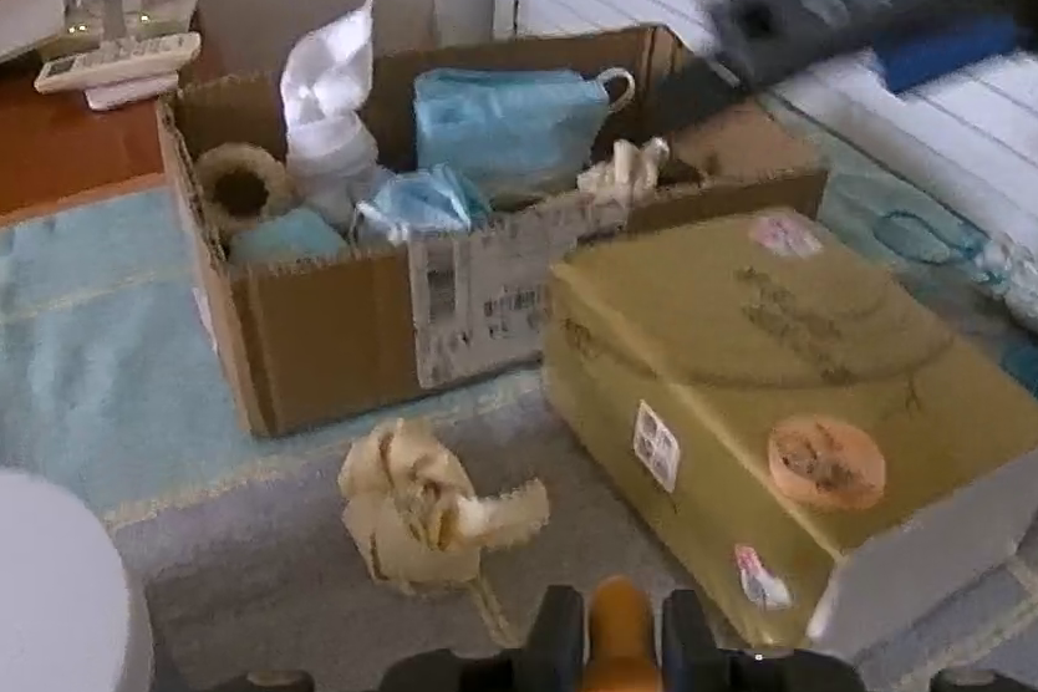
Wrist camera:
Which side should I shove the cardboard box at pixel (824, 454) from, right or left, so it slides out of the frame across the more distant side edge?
right
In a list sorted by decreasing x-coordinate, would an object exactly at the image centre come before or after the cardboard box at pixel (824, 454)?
after
